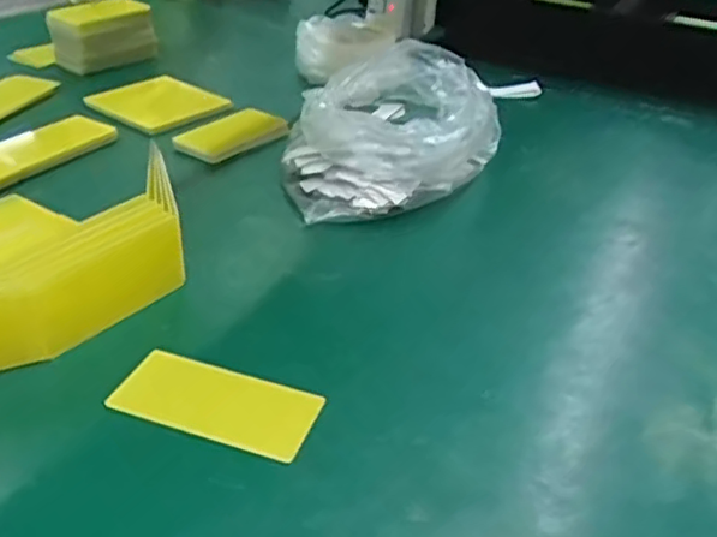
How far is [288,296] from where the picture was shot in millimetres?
634

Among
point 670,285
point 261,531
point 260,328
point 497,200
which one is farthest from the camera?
point 497,200

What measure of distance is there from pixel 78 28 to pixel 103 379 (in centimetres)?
68.4

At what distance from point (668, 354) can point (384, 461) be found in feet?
0.84

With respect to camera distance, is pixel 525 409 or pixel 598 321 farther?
pixel 598 321

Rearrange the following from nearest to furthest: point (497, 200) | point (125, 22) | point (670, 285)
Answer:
point (670, 285) → point (497, 200) → point (125, 22)

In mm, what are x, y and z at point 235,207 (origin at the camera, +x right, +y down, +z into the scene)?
(-134, -67, 794)

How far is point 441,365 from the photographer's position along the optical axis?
56.6 centimetres

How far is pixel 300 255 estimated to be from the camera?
2.266 ft

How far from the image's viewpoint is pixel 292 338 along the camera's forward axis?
1.939ft

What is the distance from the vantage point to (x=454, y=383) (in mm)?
553

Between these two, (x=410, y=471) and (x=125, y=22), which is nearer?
(x=410, y=471)

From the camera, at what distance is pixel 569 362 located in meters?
0.57

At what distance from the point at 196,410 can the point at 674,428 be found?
33.9cm

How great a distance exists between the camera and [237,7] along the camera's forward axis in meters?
1.48

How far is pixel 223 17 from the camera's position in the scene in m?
1.46

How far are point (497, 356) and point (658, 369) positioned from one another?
12.5 centimetres

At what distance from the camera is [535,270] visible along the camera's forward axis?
68.7cm

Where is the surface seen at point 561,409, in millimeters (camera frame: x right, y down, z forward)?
(149, 103, 534)

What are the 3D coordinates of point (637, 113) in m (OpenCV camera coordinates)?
(0.422, -0.235, 1.106)

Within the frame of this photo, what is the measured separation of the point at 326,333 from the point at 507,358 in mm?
147

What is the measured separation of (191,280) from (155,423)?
17.9 cm

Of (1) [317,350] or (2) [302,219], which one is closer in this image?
(1) [317,350]
